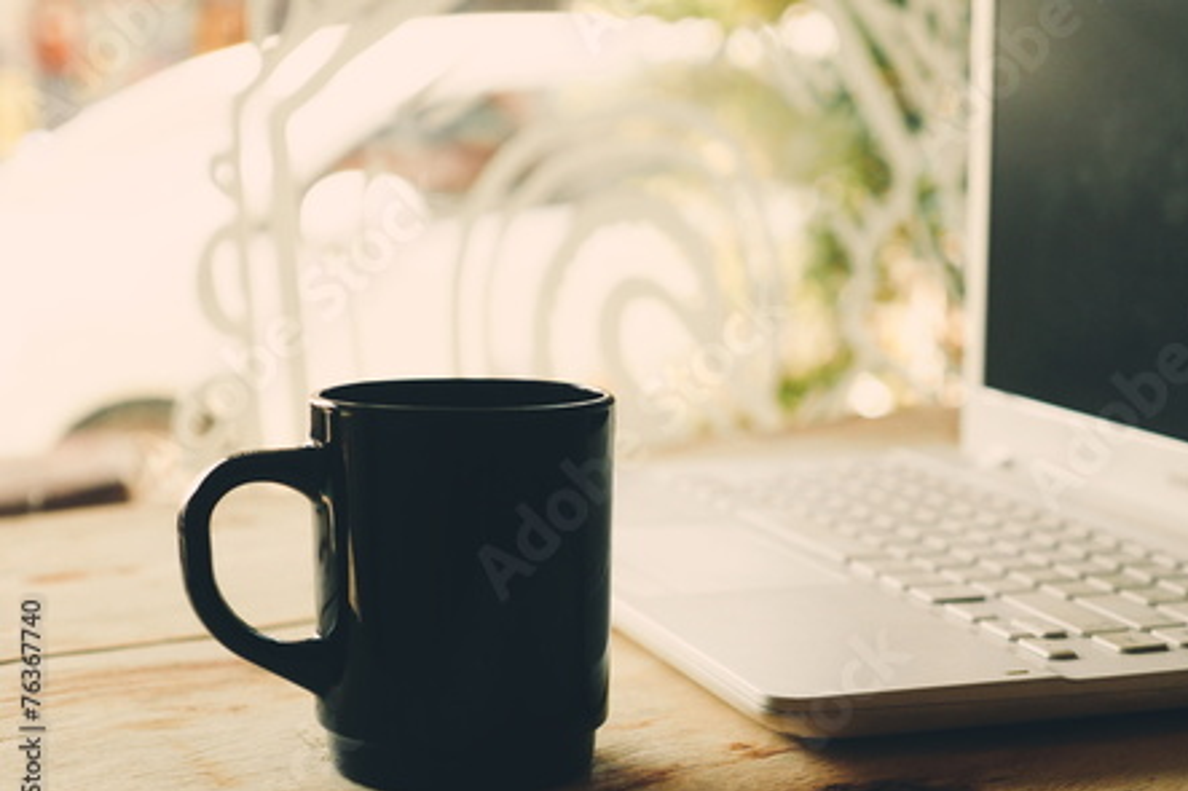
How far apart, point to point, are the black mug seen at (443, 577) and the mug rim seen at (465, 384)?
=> 7.9 cm.
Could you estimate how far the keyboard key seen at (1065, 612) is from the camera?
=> 70.1 cm.
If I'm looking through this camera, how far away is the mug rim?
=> 64.6 cm.
